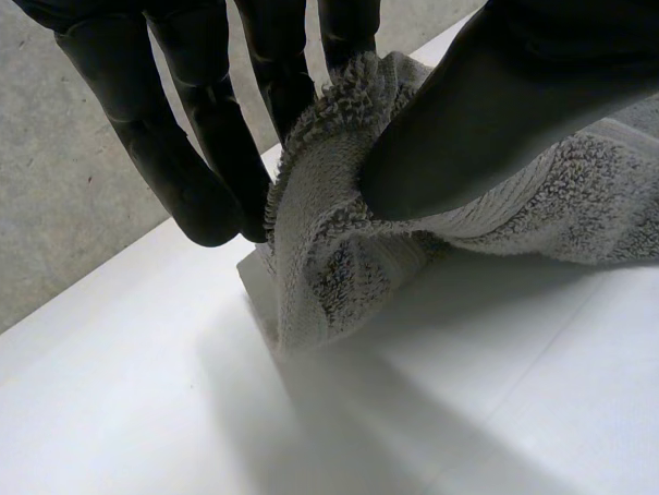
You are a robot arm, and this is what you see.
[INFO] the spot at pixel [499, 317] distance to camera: 206 mm
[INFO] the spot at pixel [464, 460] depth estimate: 161 mm
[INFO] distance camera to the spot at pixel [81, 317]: 457 mm
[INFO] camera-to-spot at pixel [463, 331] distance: 209 mm
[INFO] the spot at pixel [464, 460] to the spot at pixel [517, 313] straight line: 75 mm
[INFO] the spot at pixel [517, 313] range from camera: 203 mm
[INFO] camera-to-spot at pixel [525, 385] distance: 172 mm
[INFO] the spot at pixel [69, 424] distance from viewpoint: 301 mm
